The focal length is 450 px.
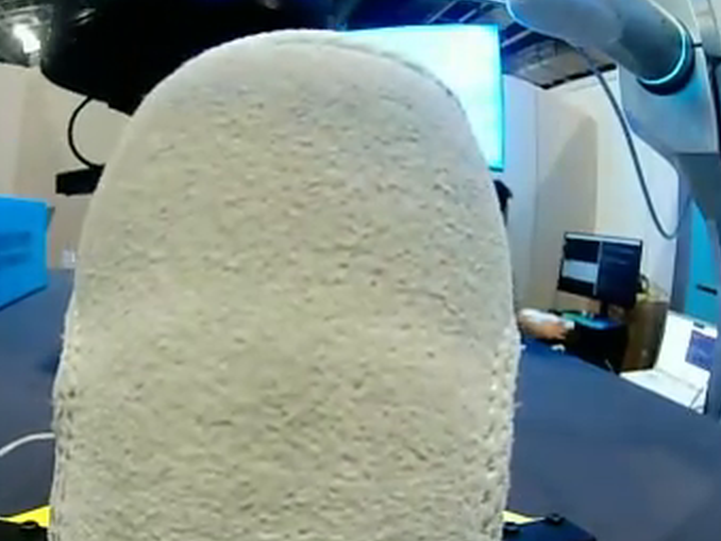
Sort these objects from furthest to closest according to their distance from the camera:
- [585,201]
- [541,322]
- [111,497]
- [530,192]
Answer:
1. [585,201]
2. [530,192]
3. [541,322]
4. [111,497]

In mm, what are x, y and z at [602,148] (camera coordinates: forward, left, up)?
(2841, -1781, 909)

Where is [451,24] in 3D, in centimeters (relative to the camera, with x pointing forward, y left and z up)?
(173.2, -44.0, 106.7)

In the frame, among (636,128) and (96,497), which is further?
(636,128)

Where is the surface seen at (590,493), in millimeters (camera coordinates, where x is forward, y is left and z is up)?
(180, -118, -101)

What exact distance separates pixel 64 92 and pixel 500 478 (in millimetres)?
2842

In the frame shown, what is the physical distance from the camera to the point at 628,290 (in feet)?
7.023

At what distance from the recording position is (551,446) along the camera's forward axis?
0.232 metres

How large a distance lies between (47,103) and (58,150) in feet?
1.058

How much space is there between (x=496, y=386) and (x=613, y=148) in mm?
3373

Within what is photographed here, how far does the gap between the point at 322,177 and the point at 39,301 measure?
1.933ft

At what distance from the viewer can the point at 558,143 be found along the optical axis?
8.619 ft

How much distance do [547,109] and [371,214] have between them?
9.737 ft

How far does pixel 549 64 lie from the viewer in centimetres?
407.8

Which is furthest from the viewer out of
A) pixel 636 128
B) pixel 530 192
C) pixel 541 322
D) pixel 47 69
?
pixel 530 192

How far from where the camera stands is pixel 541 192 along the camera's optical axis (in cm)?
256.3

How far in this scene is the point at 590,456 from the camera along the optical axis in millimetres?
219

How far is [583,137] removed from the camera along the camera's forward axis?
9.077 feet

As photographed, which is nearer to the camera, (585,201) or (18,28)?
(585,201)

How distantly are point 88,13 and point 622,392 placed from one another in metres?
0.429

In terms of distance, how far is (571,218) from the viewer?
2.732m

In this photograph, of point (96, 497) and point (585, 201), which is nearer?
point (96, 497)

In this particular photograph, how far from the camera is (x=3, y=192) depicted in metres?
1.970
